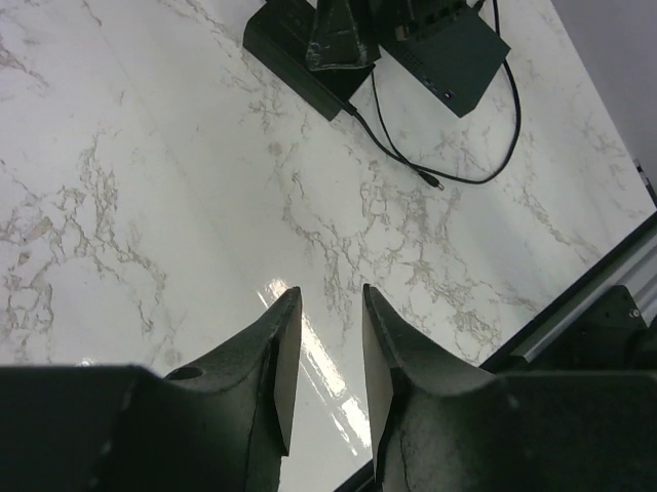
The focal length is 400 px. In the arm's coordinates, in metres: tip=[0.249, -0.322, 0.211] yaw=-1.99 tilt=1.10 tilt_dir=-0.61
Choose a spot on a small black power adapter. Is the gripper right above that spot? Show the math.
Small black power adapter: at (277, 33)
Where the gripper would land: (251, 313)
Error right in the image ~ 0.008 m
Error up in the image ~ 0.231 m
Image right, in the arm's axes = (cos(yaw), sin(yaw)) = (cos(-1.99), sin(-1.99)) = (-0.407, -0.913)
Image up, in the arm's axes = (-sin(yaw), cos(yaw)) = (0.913, -0.407)
Move = error right * image right + error up * image up = 0.008 * (-0.407, -0.913) + 0.231 * (0.913, -0.407) = (0.208, -0.101) m
Goal = tip + move = (0.249, -0.322) + (0.208, -0.101) = (0.457, -0.423) m
Distance to move = sqrt(0.208**2 + (-0.101)**2) = 0.231 m
Lined up (within 0.02 m)? 0.231 >= 0.02, so no
